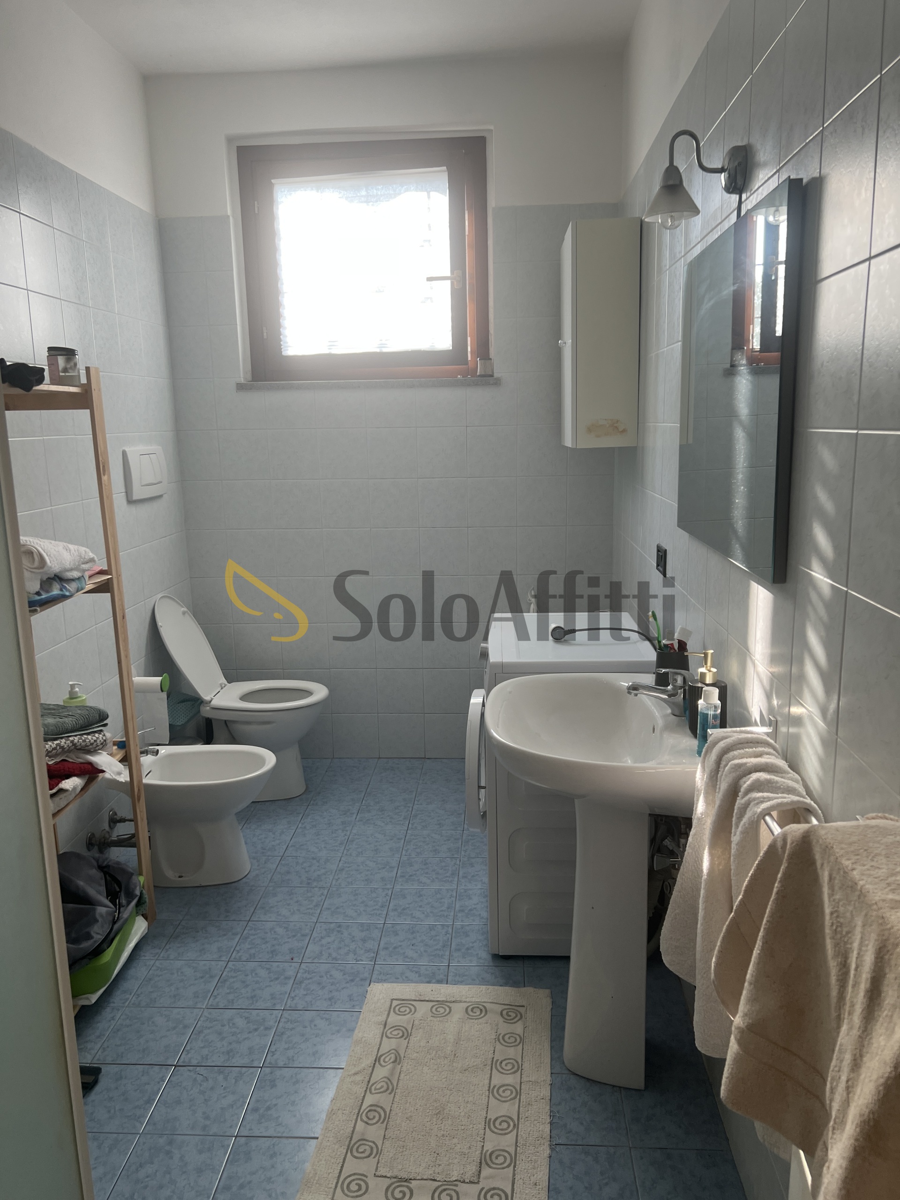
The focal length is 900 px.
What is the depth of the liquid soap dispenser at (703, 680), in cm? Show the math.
Endpoints: (695, 652), (695, 735)
True span ≈ 15.8 cm
Span in pixels = 735 − 652 = 83 px
Depth = focal length × true span / span in pixels = 900 × 15.8 / 83 = 171.3 cm
